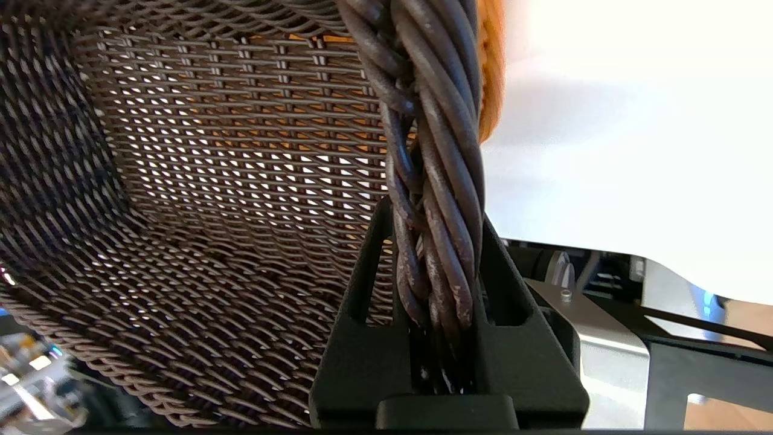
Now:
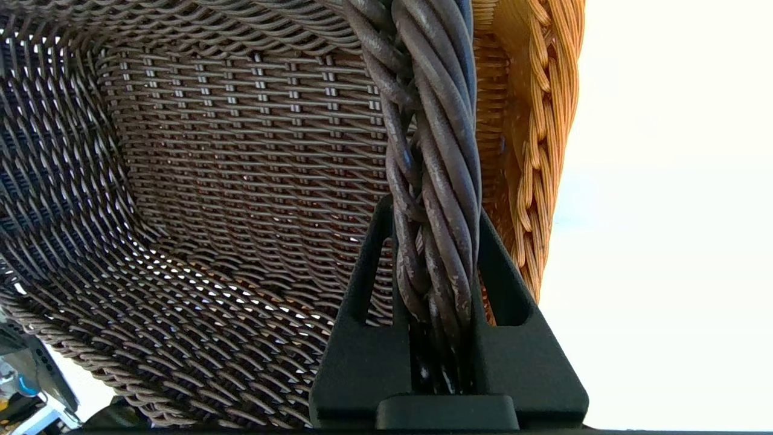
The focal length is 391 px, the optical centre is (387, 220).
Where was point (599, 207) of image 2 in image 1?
[574, 50]
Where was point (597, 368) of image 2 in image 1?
[594, 215]
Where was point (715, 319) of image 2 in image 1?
[690, 137]
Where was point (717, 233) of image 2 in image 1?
[678, 48]
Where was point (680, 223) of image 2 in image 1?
[644, 46]
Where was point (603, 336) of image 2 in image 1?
[595, 180]
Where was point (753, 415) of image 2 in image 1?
[738, 229]
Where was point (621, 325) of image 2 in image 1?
[609, 165]
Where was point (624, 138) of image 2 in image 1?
out of view
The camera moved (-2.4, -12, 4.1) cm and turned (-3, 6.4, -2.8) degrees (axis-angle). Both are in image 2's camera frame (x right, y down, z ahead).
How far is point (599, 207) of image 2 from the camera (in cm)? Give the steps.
Match in image 1: (574, 50)
Lens distortion: small
Without the rotation = (574, 50) rotated by (3, -6.4, 2.8) degrees = (535, 42)
Shift in y = 42 - 207 = -165 px
Pixels from centre = 42 - 220 = -178 px
Depth = (focal length * move down - pixels from centre * move ahead) / shift = (391 * (-12) - (-178) * 4.1) / (-165) = (-4692 - (-729.8)) / (-165) = -3962.2 / (-165) = 24.0 cm
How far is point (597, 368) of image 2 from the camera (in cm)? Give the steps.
Match in image 1: (594, 215)
Lens distortion: small
Without the rotation = (594, 215) rotated by (3, -6.4, 2.8) degrees = (542, 204)
Shift in y = 204 - 368 = -164 px
Pixels from centre = 204 - 220 = -16 px
Depth = (focal length * move down - pixels from centre * move ahead) / shift = (391 * (-12) - (-16) * 4.1) / (-164) = (-4692 - (-65.6)) / (-164) = -4626.4 / (-164) = 28.2 cm
